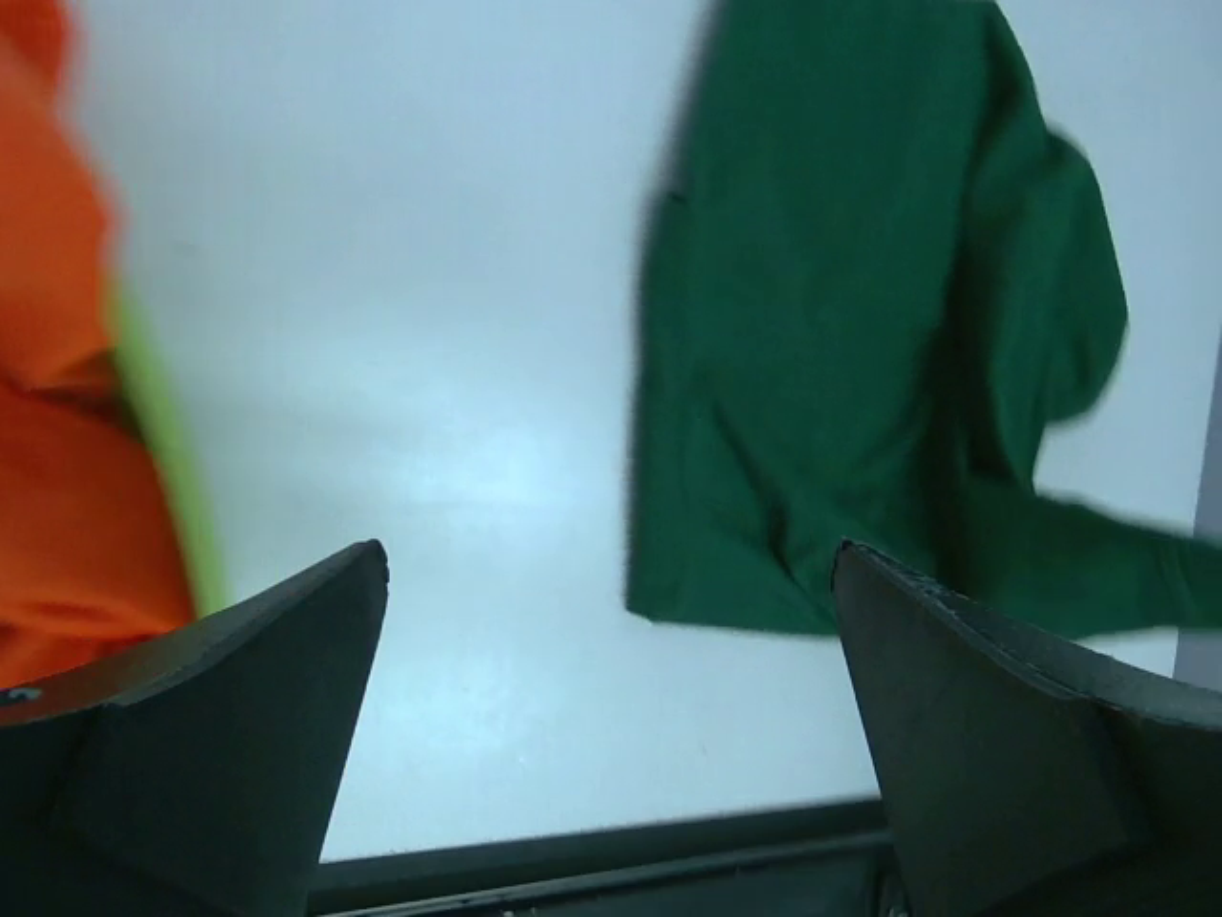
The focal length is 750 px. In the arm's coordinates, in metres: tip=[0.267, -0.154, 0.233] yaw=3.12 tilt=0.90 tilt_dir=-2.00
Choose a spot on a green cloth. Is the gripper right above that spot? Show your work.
Green cloth: pixel (881, 295)
Spot straight below the gripper: (398, 473)
Error right in the picture: about 0.293 m
Error up in the picture: about 0.101 m
Picture right, in the arm's axes = (cos(yaw), sin(yaw)) = (cos(3.12), sin(3.12)) = (-1.000, 0.022)
Picture up, in the arm's axes = (-sin(yaw), cos(yaw)) = (-0.022, -1.000)
Move = error right * picture right + error up * picture up = 0.293 * (-1.000, 0.022) + 0.101 * (-0.022, -1.000) = (-0.295, -0.095) m
Target = tip + move = (0.267, -0.154) + (-0.295, -0.095) = (-0.028, -0.249) m
Length of the move = sqrt((-0.295)^2 + (-0.095)^2) = 0.310 m
Lined up (within 0.02 m)? 0.310 >= 0.02, so no
